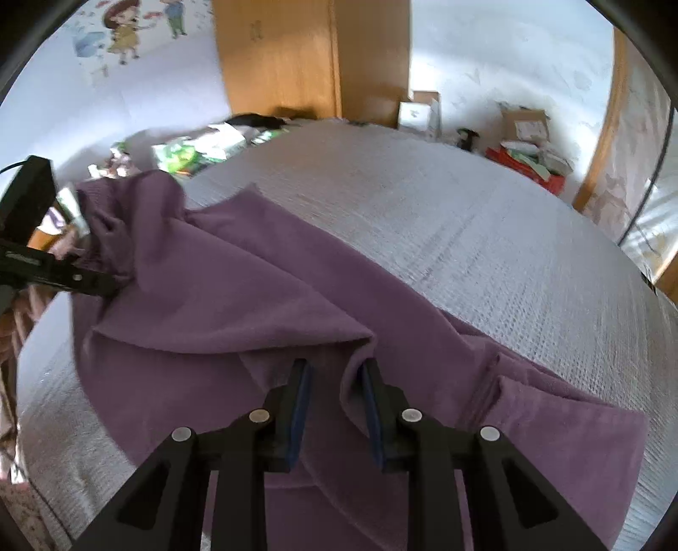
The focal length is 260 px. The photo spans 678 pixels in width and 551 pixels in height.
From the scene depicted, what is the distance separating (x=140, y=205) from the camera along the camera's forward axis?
187 mm

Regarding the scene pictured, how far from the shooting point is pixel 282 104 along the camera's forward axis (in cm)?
88.0

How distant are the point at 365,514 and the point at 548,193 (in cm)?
43.6

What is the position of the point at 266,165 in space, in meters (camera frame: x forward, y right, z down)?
(0.314, -0.095, -0.180)

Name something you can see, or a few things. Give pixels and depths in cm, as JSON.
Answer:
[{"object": "bed", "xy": [466, 237], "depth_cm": 20.8}]

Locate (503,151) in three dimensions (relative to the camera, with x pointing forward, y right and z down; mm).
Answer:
(743, 652, -573)

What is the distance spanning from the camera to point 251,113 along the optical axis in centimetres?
71.2

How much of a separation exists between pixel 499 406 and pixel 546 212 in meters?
0.285

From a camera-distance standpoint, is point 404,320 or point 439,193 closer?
point 404,320

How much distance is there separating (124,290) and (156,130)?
1.332 metres

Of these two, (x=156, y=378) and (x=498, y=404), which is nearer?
(x=498, y=404)

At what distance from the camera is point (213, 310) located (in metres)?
0.148

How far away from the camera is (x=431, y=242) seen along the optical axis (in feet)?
0.671

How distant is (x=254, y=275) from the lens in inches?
6.02

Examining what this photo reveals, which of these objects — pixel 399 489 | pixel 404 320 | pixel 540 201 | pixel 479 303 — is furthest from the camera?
pixel 540 201

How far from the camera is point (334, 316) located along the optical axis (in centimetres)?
13.2

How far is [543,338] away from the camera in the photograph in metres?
0.146

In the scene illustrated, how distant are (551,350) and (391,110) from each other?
1.255 metres
